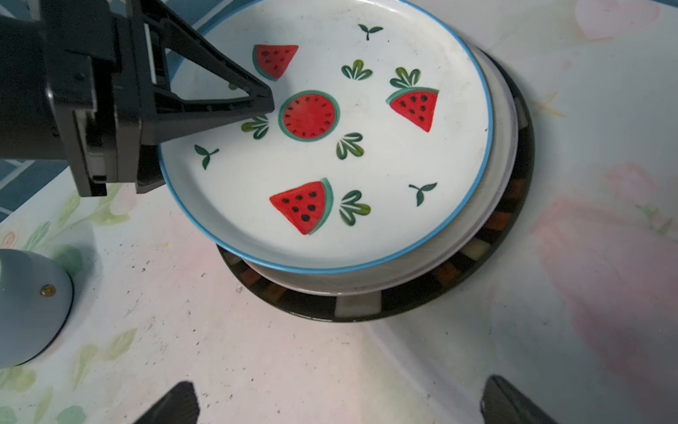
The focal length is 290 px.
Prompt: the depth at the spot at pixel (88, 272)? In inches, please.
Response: 10.4in

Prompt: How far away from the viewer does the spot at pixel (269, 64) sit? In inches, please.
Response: 8.8in

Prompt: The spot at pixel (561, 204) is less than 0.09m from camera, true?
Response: No

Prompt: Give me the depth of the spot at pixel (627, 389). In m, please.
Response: 0.139m

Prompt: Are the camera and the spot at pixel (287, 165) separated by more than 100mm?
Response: Yes

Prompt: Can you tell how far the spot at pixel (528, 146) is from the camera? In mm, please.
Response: 177mm

